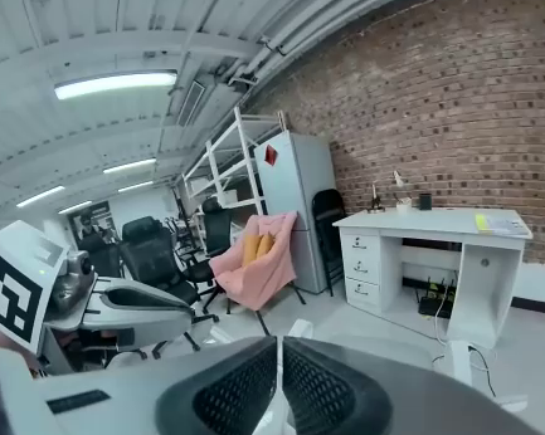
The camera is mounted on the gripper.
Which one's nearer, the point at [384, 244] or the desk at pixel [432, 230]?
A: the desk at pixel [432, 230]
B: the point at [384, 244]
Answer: A
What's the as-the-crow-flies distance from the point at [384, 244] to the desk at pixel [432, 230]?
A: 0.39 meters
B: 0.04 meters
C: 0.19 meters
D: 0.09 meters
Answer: A
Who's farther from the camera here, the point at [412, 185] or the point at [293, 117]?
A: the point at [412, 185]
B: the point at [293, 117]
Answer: B
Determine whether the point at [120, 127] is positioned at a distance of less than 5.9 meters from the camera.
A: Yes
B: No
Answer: A
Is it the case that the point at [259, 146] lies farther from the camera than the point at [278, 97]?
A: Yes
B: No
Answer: B
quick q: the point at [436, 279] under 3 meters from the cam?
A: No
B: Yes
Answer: B
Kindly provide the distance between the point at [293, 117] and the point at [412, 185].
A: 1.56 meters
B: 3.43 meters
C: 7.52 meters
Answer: A
